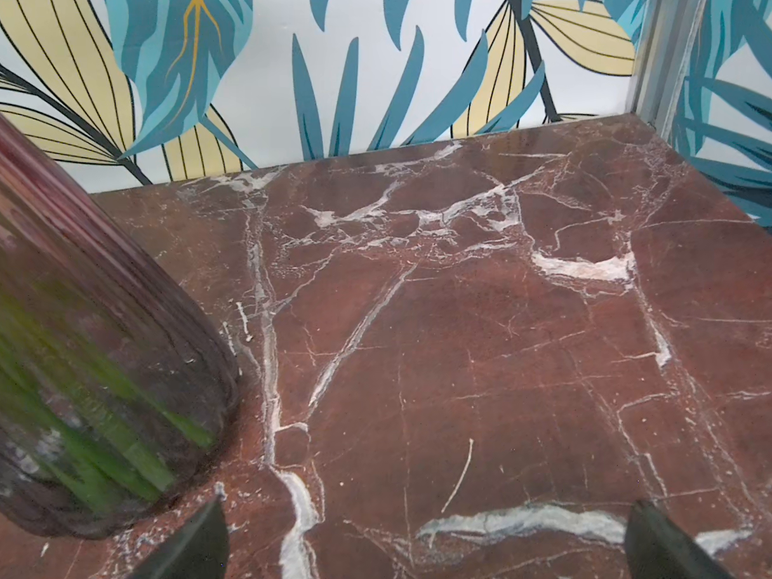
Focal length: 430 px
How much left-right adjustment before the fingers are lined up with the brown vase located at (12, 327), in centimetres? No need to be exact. left: 13 cm
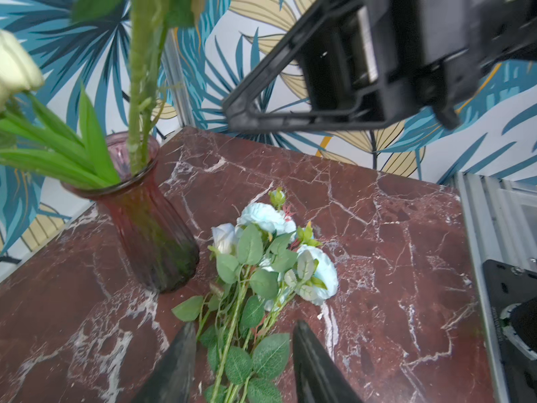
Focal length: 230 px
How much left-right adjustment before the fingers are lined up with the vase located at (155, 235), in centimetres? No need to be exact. left: 11 cm
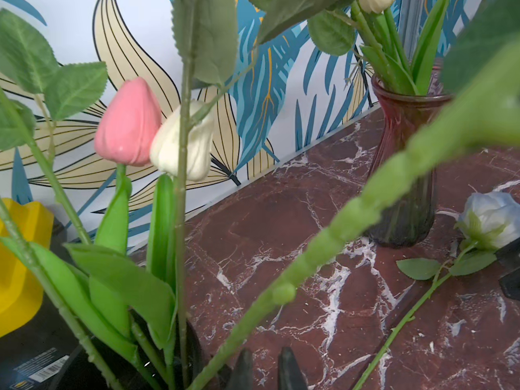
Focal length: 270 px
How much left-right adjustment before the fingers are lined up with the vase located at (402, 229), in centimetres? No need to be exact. right: 19 cm
